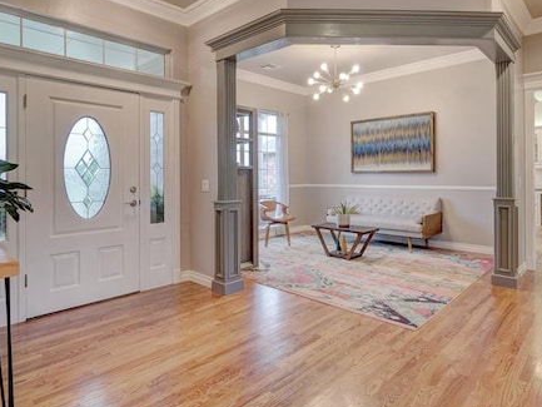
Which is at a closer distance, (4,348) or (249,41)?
(4,348)

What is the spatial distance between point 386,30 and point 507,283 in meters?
2.86

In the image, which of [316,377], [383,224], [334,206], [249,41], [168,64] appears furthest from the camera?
[334,206]

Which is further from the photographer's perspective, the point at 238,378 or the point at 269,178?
the point at 269,178

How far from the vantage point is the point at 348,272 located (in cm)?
457

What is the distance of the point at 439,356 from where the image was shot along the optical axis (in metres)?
2.47

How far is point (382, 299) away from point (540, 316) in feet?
4.35

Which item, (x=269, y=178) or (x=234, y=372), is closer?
(x=234, y=372)

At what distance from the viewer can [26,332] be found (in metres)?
3.17

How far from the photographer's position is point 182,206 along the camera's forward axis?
4328mm

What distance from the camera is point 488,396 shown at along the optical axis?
6.60 feet

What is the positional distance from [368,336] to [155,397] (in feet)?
4.90

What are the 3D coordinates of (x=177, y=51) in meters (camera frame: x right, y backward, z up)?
(-1.03, -4.21, 1.70)

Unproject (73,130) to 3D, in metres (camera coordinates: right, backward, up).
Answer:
(-1.76, -3.55, 0.67)

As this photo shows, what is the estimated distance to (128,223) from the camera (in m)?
3.93

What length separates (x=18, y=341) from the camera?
301 cm

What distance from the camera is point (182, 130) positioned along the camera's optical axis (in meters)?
4.27

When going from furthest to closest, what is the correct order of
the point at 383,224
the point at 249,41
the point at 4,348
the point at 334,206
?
1. the point at 334,206
2. the point at 383,224
3. the point at 249,41
4. the point at 4,348

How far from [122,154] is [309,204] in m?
4.74

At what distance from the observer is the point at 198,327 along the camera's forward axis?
3140 millimetres

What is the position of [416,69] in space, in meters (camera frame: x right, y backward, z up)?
(2.46, -5.97, 2.27)

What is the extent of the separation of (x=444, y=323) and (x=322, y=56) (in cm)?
426

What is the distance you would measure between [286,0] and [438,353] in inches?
117
